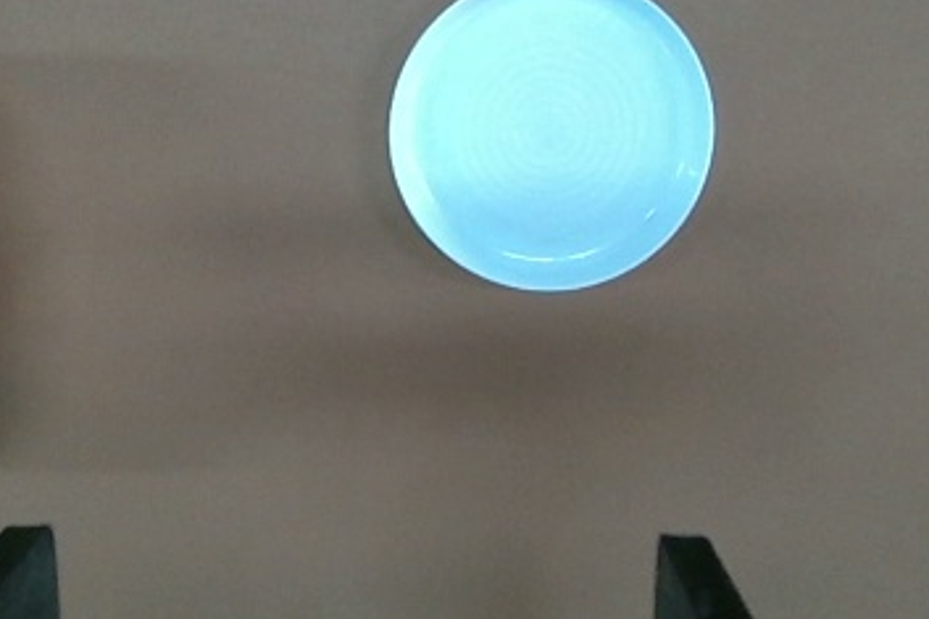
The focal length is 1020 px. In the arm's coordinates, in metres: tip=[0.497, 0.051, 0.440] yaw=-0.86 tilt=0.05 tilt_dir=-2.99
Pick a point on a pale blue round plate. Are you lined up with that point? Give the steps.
Pale blue round plate: at (551, 130)
Where the gripper would land: (427, 170)
Error right in the image ≈ 0.072 m
Error up in the image ≈ 0.022 m
Image right, in the arm's axes = (cos(yaw), sin(yaw)) = (cos(-0.86), sin(-0.86)) = (0.652, -0.758)
Image up, in the arm's axes = (-sin(yaw), cos(yaw)) = (0.758, 0.652)
Move = error right × image right + error up × image up = 0.072 × (0.652, -0.758) + 0.022 × (0.758, 0.652) = (0.064, -0.040) m
Target = tip + move = (0.497, 0.051) + (0.064, -0.040) = (0.561, 0.011) m
Distance to move = √(0.064² + (-0.040)²) = 0.075 m
Lined up (within 0.02 m)? 0.075 ≥ 0.02, so no
